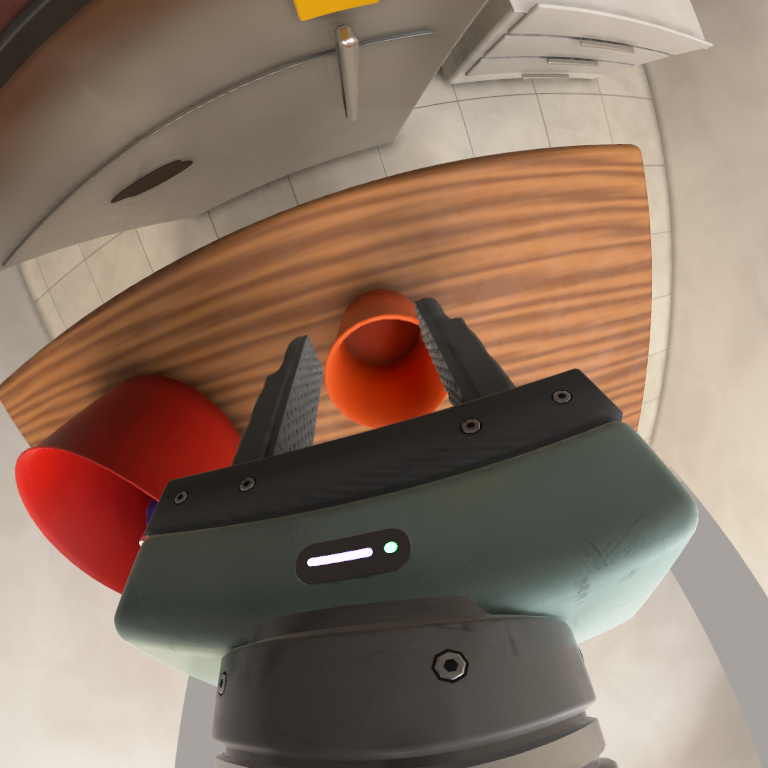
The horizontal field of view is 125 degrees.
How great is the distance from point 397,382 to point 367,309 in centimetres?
9.7

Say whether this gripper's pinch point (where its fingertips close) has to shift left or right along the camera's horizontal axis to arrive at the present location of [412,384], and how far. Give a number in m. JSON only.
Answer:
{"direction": "right", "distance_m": 0.037}

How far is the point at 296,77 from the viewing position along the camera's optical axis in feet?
0.89

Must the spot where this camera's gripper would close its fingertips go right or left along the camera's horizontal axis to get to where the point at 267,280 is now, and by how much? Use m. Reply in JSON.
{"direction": "left", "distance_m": 0.113}

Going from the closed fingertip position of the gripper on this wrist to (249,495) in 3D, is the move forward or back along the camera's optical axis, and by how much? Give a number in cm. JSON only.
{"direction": "back", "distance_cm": 11.4}

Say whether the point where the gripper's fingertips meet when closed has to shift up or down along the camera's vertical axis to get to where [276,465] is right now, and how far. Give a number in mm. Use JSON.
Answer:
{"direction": "down", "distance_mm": 43}

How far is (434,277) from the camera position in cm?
35.6

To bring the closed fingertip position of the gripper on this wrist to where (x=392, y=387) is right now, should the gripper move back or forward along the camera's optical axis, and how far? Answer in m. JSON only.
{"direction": "forward", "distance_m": 0.174}

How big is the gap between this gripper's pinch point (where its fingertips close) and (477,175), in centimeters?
24.4

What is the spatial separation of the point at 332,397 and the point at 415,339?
0.449 feet

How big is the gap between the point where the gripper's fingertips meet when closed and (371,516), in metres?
0.14

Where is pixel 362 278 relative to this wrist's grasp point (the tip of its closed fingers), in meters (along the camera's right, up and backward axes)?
(-0.013, 0.084, -0.168)

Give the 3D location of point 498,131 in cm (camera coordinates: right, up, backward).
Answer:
(38.1, 84.1, -92.0)

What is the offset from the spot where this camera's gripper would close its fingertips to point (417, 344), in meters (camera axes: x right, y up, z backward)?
(0.046, 0.019, -0.201)

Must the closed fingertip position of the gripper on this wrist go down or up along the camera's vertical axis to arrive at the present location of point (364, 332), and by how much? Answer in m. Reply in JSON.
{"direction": "up", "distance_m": 0.031}

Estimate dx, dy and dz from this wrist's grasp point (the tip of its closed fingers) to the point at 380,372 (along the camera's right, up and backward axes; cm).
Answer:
(0.5, -1.2, -20.1)

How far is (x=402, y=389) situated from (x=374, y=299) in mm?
93

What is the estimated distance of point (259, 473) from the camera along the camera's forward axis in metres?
0.07

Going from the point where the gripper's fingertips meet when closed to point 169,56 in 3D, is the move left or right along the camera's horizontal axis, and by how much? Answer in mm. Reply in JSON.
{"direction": "left", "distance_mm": 144}

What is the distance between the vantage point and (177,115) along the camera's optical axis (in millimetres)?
237
